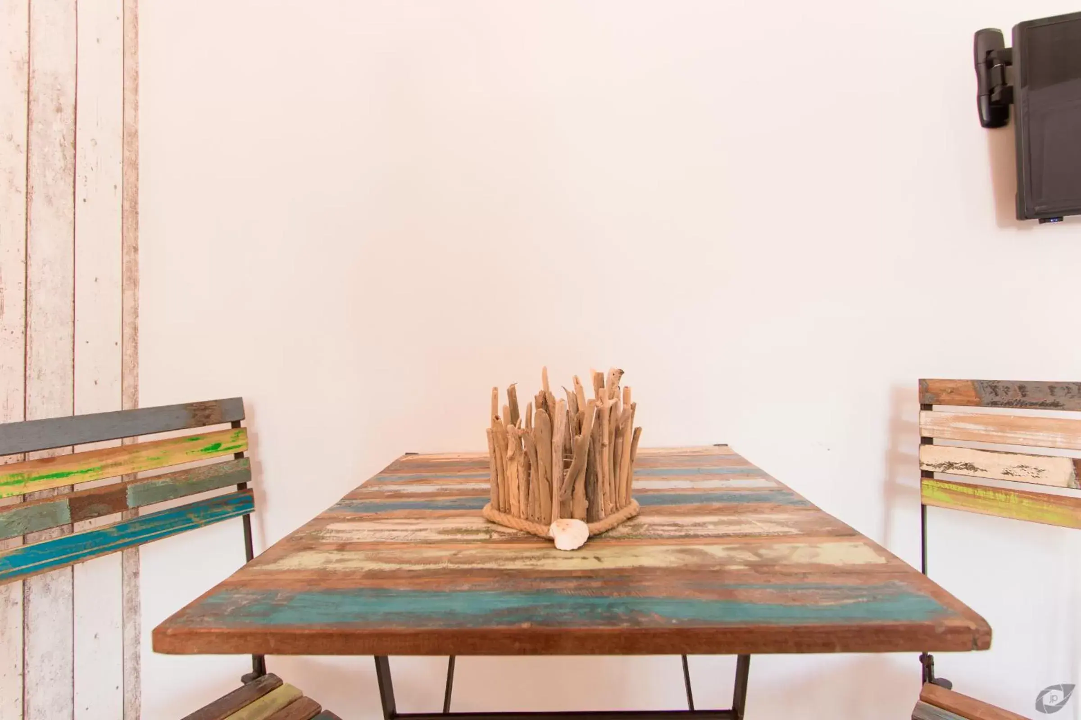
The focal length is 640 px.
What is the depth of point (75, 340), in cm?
126.9
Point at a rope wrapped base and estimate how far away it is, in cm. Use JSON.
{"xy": [544, 529], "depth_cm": 77.8}
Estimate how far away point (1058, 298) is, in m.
1.295
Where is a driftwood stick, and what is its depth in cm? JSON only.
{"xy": [557, 456], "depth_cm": 78.2}
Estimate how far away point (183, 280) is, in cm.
137.2
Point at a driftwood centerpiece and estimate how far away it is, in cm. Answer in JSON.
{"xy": [565, 461], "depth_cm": 85.7}
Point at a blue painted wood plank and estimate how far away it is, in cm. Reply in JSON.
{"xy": [562, 609], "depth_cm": 60.4}
